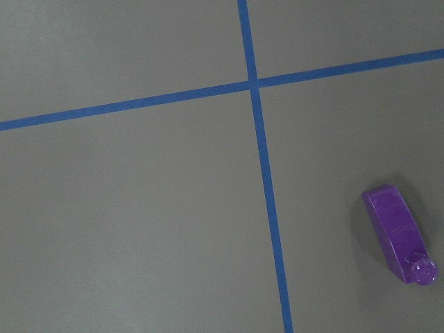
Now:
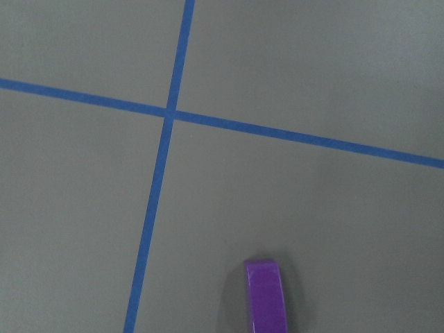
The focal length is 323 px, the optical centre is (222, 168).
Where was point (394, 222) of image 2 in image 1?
out of view
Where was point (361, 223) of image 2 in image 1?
out of view
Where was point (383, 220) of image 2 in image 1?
out of view
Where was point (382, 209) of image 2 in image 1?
out of view
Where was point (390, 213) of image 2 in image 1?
out of view
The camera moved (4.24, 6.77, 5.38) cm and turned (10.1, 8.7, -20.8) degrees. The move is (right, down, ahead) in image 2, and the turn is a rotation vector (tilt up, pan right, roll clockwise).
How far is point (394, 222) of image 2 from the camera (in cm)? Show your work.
Same point in image 1: out of view, so can't triangulate
Depth by eye: about 32.1 cm
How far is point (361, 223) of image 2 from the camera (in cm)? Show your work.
Same point in image 1: out of view, so can't triangulate
Depth by eye: about 31.8 cm
